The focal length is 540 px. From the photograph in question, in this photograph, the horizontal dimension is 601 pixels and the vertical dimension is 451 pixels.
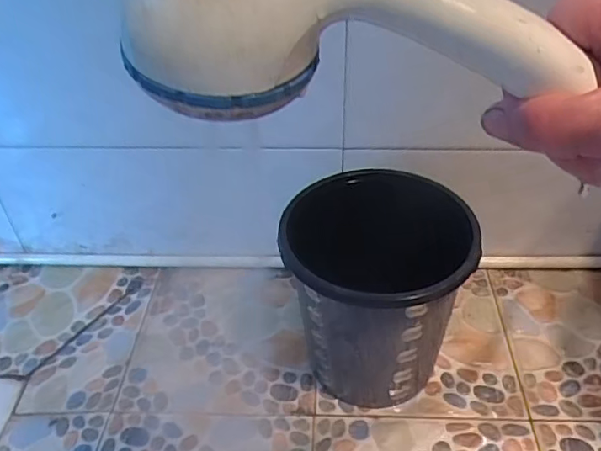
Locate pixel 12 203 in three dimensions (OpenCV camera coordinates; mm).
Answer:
(-519, -40, 965)

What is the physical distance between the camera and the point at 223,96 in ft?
0.615

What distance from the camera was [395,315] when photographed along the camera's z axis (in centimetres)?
60.4

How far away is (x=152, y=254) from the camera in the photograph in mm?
1024

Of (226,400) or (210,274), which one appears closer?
(226,400)

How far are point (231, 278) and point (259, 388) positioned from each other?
24.7 centimetres

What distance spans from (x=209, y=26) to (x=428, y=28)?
0.249 feet

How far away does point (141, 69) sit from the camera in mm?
195

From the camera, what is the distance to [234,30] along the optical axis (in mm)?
181

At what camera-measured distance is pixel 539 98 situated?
0.199m

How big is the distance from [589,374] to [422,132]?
43.6 cm

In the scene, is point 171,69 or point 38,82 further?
point 38,82

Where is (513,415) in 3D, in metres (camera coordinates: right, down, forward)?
(0.299, 0.267, 0.755)

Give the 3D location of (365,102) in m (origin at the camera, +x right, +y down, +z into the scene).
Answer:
(0.090, -0.170, 0.742)

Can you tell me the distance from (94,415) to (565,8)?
2.649ft

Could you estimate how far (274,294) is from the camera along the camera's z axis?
952 millimetres

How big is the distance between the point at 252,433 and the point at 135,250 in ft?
1.439

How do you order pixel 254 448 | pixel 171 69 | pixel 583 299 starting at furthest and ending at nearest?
pixel 583 299 → pixel 254 448 → pixel 171 69

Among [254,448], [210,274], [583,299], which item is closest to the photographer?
[254,448]

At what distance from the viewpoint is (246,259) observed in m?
1.015

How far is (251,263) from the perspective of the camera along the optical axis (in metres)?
1.011

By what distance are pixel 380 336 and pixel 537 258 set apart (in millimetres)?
472

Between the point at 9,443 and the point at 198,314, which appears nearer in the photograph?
the point at 9,443
